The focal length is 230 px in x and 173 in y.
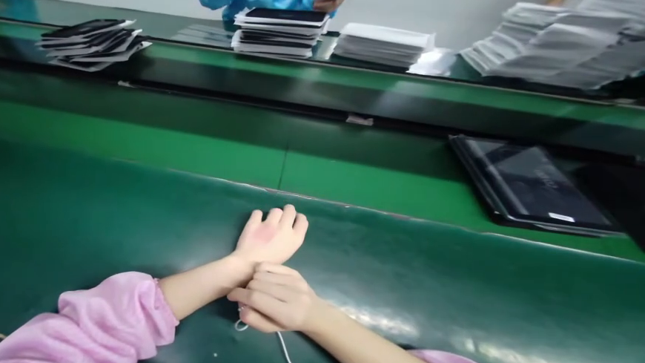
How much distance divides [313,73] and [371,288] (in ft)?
2.584

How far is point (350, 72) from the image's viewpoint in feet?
2.799

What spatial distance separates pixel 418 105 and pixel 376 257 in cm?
73.4

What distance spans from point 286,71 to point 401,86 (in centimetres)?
34.8

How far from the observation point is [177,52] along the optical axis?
2.185ft

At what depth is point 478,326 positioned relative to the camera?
0.378 m

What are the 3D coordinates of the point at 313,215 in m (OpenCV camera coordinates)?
(-0.014, 0.070, 0.387)

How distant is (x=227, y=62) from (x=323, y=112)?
0.410 meters

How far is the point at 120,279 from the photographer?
17.8 centimetres

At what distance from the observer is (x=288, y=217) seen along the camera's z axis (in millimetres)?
326

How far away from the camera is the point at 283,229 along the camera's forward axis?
0.991 ft

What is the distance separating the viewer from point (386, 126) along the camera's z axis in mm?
671

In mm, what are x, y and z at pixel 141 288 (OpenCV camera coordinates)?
(-162, 139, 171)

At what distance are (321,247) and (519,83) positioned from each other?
95.9 centimetres

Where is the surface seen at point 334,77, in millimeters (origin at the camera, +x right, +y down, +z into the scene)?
(22, -418, 842)

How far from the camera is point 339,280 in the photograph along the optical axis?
0.346 meters

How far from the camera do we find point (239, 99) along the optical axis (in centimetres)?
55.9
